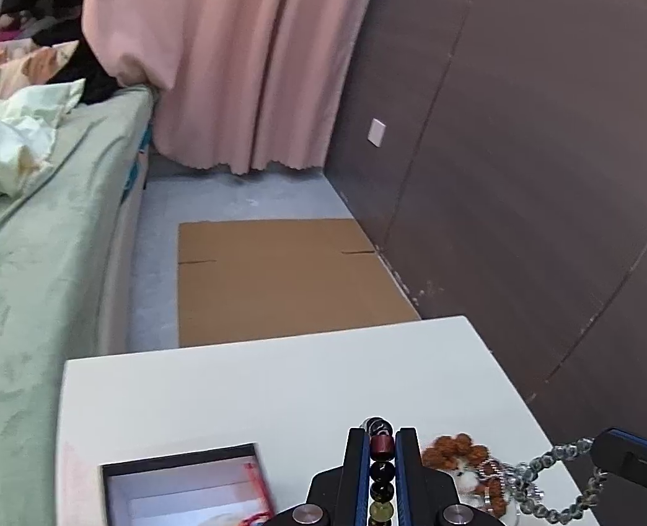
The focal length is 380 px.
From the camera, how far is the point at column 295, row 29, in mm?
1301 millimeters
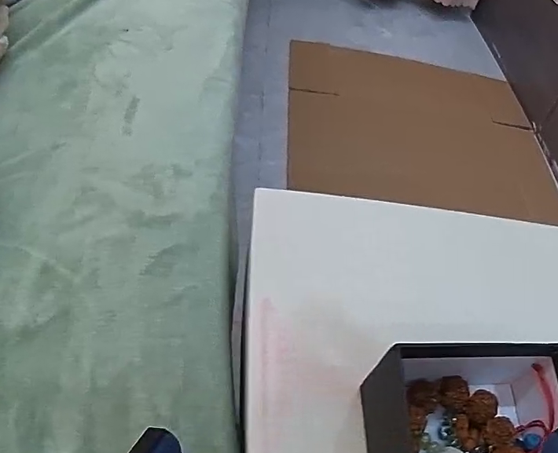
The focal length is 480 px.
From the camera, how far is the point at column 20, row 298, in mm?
258 millimeters
